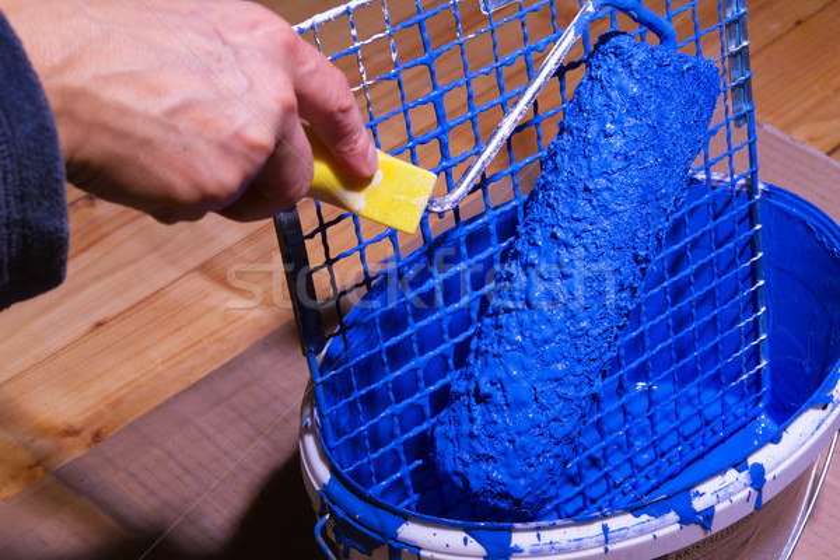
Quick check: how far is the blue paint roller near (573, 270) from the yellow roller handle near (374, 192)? 11.2 cm
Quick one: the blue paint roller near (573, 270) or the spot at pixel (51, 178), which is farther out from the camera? The blue paint roller near (573, 270)
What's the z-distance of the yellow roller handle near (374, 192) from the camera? 61.2 cm
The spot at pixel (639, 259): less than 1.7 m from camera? Yes
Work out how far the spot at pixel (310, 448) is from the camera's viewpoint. 67.4 cm
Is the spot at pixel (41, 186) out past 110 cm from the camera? No
